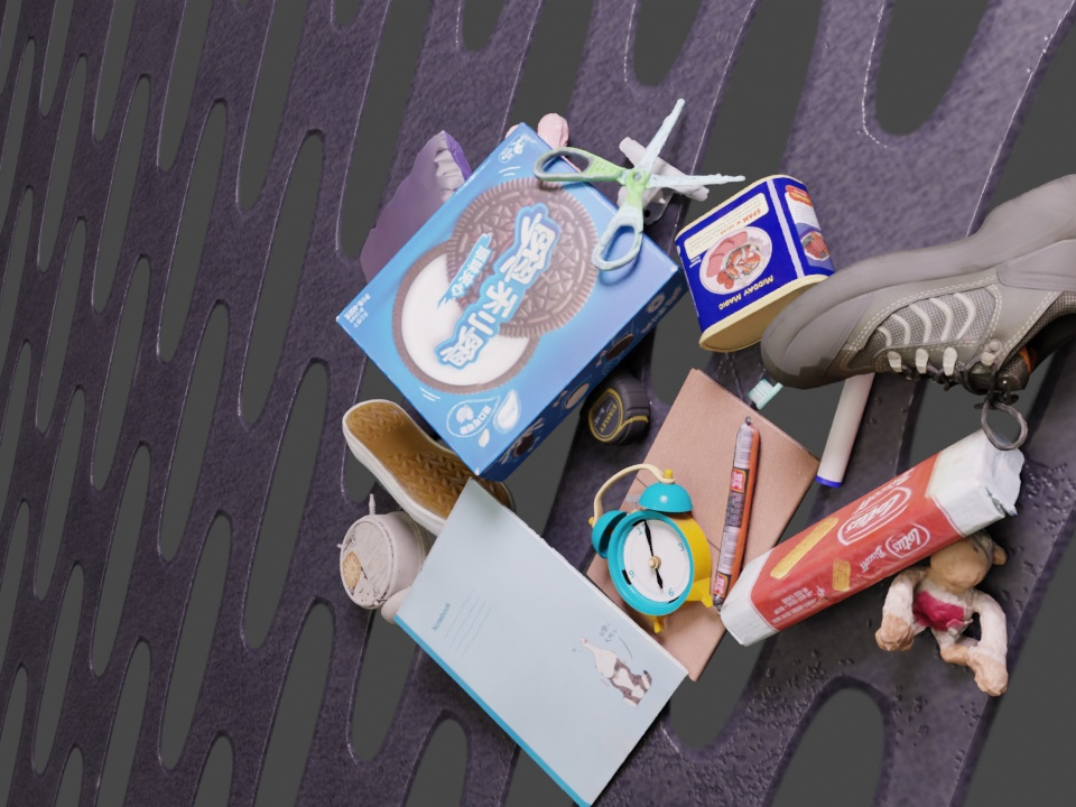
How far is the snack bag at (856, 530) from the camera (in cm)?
69.1
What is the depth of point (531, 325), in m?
0.837
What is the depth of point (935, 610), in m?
0.624
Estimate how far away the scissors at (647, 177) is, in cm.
82.7
